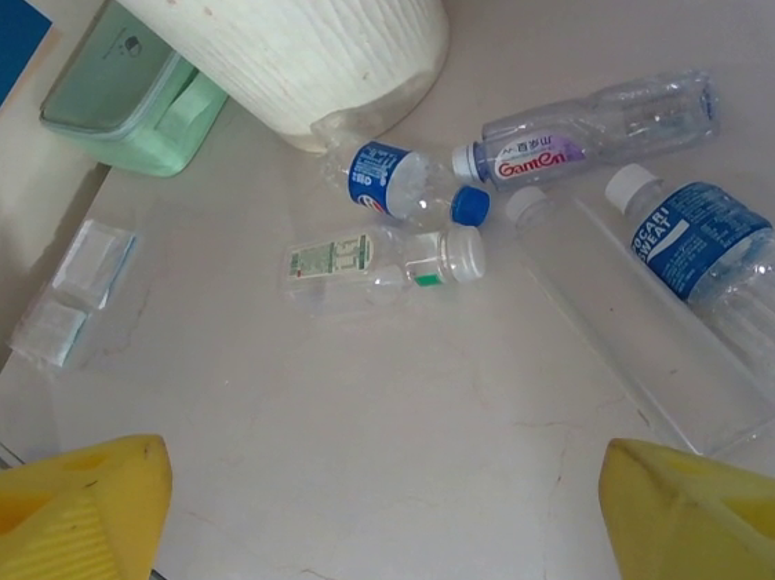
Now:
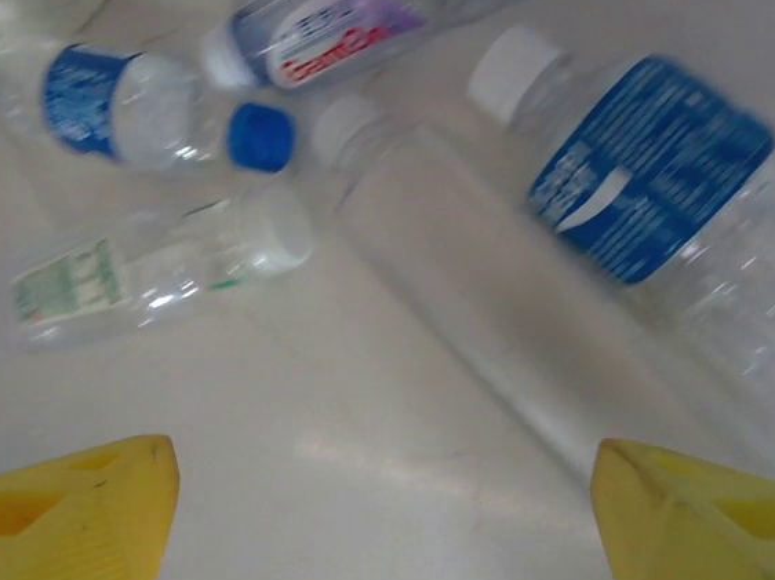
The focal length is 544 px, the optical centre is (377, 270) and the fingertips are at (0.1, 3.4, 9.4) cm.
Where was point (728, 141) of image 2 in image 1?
[740, 215]
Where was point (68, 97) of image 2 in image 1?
[370, 160]
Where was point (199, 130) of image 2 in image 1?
[436, 195]
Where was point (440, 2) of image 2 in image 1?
[599, 151]
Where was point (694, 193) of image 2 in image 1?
[722, 234]
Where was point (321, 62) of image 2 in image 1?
[523, 168]
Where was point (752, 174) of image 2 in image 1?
[754, 231]
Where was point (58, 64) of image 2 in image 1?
[366, 147]
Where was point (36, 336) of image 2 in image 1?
[294, 286]
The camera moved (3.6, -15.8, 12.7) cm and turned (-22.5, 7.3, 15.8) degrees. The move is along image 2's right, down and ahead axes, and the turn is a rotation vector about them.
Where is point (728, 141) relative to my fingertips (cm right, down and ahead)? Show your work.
Same point in image 1: (740, 215)
Lens distortion: small
With the camera's turn undone = (740, 215) rotated by (22.5, -7.3, -15.8) degrees = (635, -109)
Shift in y = -109 - 141 = -250 px
Pixels from centre = -109 - 270 = -379 px
Depth = (focal length · move down - pixels from centre · move ahead) / shift = (544 · (-15.8) - (-379) · 12.7) / (-250) = (-8595.2 - (-4813.3)) / (-250) = -3781.9 / (-250) = 15.1 cm
Right of the camera = (x - centre x) · depth / focal length = (728 - 377) · 15.1 / 544 = 9.7 cm
Down from the camera = (y - centre y) · depth / focal length = (141 - 270) · 15.1 / 544 = -3.6 cm
Offset = (right, down, depth) - fingertips = (9.7, -3.6, 15.1) - (0.1, 3.4, 9.4) = (9.6, -7.0, 5.7) cm
Between the fingers? no
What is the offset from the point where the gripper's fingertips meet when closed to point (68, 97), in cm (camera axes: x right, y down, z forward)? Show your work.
Same point in image 1: (370, 160)
Lens distortion: small
With the camera's turn undone = (370, 160) rotated by (22.5, -7.3, -15.8) degrees = (223, -78)
Shift in y = -78 - 97 = -175 px
Pixels from centre = -78 - 270 = -348 px
Depth = (focal length · move down - pixels from centre · move ahead) / shift = (544 · (-15.8) - (-348) · 12.7) / (-175) = (-8595.2 - (-4419.6)) / (-175) = -4175.6 / (-175) = 23.9 cm
Right of the camera ≈ -13.8 cm
Down from the camera ≈ -7.7 cm
Offset = (right, down, depth) - fingertips = (-13.8, -7.7, 23.9) - (0.1, 3.4, 9.4) = (-13.9, -11.1, 14.5) cm
Between the fingers? no
